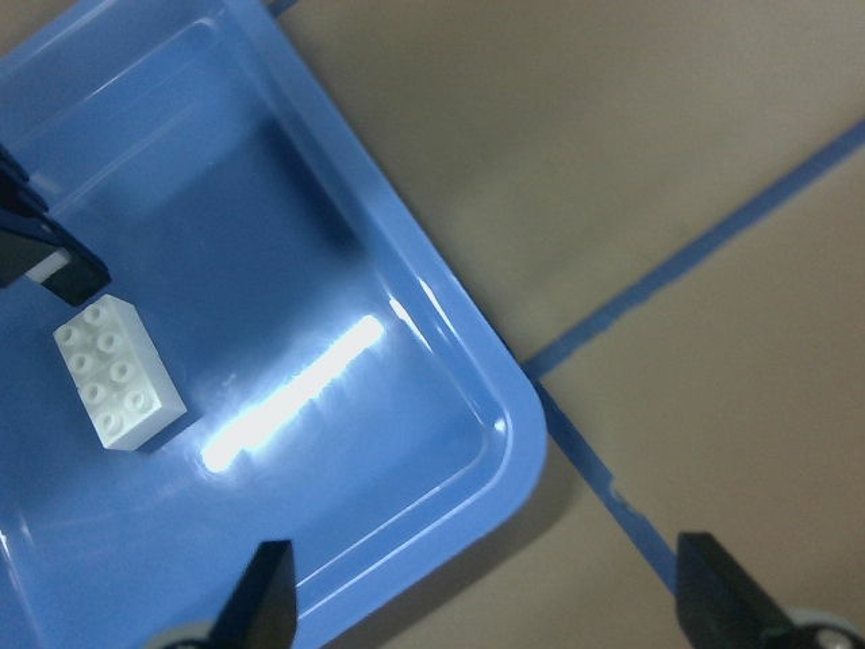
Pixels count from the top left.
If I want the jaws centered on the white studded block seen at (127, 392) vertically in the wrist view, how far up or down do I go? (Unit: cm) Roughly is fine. Looks like 1 cm up.
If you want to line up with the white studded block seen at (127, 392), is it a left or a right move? Going by the photo, left.
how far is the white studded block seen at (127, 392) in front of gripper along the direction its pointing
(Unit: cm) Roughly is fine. Around 14 cm to go.
